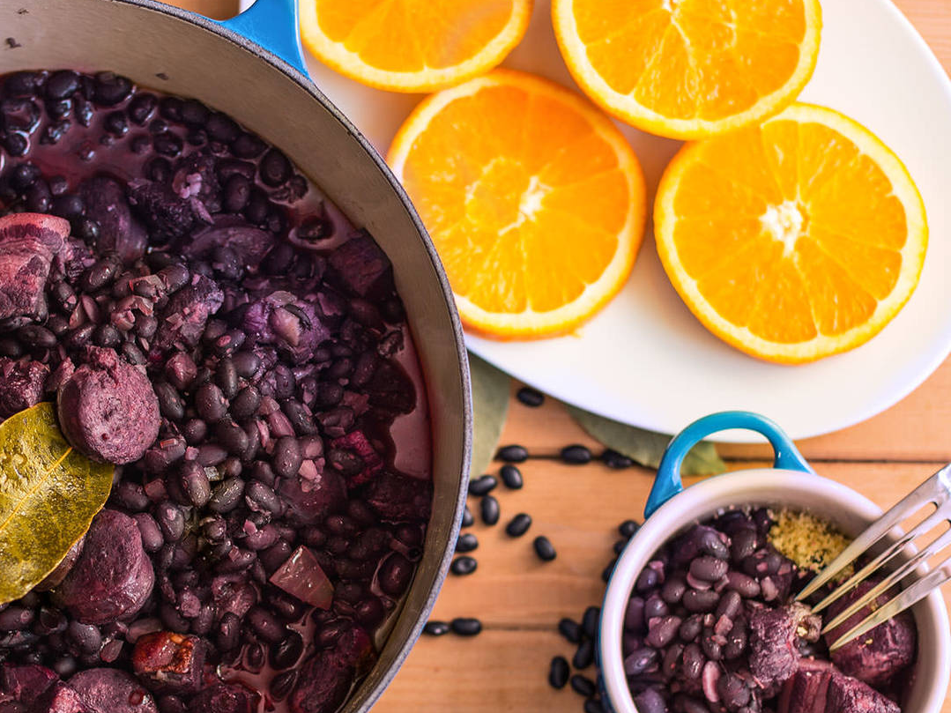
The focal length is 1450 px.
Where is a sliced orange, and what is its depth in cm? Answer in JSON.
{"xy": [523, 203], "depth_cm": 46.2}
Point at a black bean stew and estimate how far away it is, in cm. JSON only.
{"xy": [146, 389], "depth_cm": 41.1}
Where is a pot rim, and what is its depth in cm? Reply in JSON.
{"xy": [352, 705], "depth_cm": 40.2}
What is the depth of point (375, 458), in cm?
44.2
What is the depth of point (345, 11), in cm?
46.3
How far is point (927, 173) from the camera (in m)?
0.480
